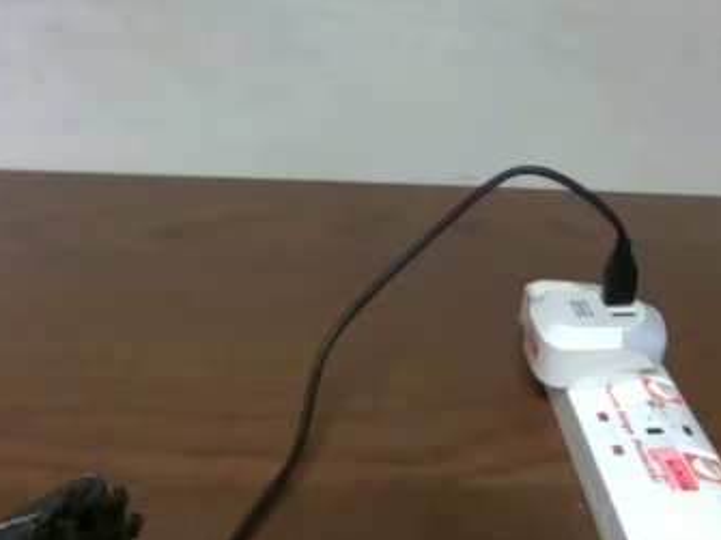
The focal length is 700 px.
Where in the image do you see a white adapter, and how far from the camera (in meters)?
[588,332], 0.335 meters

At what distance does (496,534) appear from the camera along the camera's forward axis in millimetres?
297

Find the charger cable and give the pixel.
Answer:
[308, 390]

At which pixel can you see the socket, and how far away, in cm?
(653,465), 29.4 cm

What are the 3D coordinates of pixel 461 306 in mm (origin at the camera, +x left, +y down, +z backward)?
(-68, 24, -455)

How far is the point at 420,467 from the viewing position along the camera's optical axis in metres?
0.332

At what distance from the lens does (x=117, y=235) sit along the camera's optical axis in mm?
529

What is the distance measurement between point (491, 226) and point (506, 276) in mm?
79

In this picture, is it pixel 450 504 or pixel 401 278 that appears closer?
pixel 450 504

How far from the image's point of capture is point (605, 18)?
0.554 meters

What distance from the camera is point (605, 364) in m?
0.336

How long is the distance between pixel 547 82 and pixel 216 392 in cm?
38.1

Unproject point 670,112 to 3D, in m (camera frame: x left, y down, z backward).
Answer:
(-0.276, -0.140, -0.593)

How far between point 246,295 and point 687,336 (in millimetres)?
287

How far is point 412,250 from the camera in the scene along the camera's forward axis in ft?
1.629

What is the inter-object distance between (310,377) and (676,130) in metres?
0.425

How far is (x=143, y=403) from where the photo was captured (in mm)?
371

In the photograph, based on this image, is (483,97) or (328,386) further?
(483,97)

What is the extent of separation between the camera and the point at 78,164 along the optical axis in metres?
0.615

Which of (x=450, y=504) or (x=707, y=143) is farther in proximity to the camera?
(x=707, y=143)
